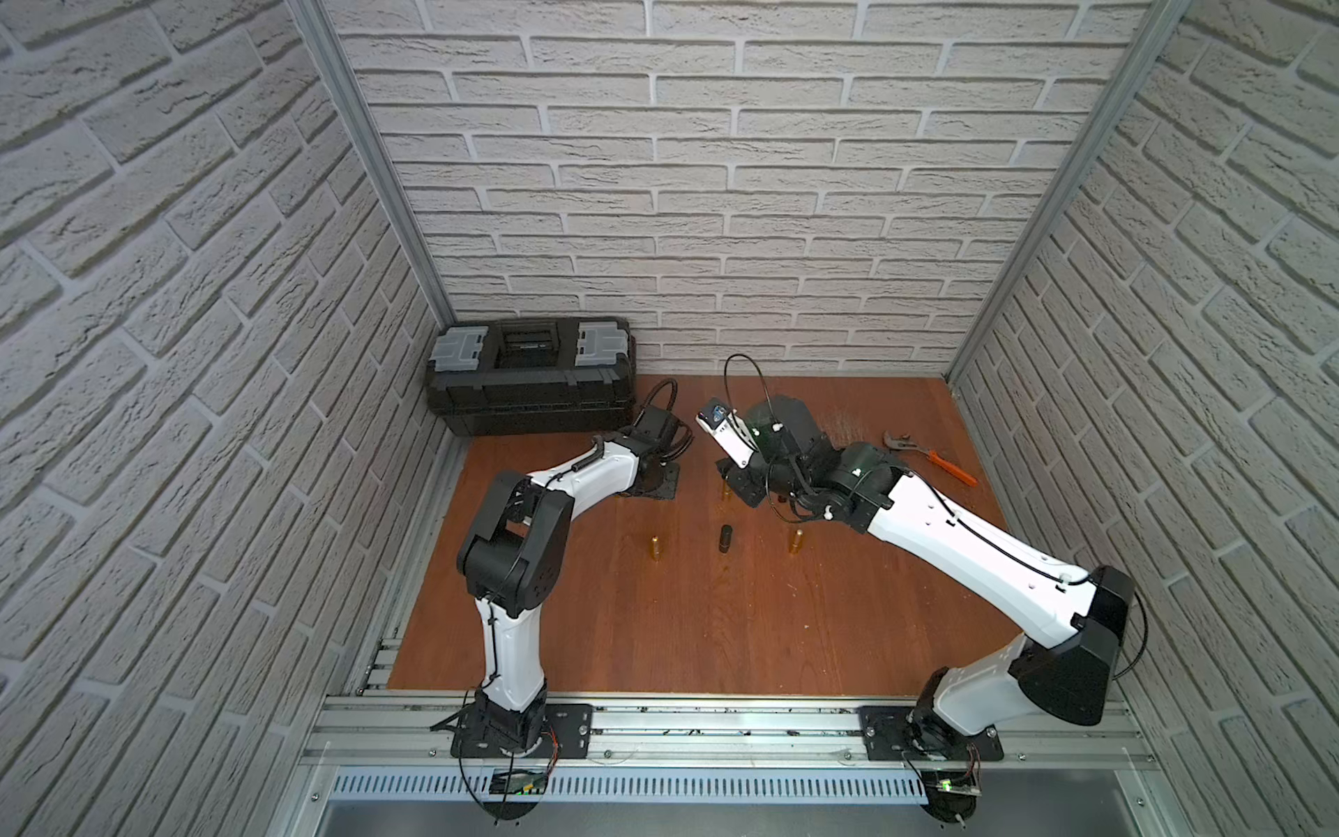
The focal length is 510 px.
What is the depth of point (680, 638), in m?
0.84
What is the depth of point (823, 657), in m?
0.83
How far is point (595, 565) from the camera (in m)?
0.93
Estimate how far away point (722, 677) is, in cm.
80.9
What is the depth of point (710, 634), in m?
0.85
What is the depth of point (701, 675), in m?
0.81
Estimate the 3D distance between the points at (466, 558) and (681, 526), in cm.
50.2
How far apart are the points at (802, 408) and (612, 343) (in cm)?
59.4
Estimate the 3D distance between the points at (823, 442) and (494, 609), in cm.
39.8
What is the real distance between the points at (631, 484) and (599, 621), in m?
0.30
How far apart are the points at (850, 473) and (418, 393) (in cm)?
89.8
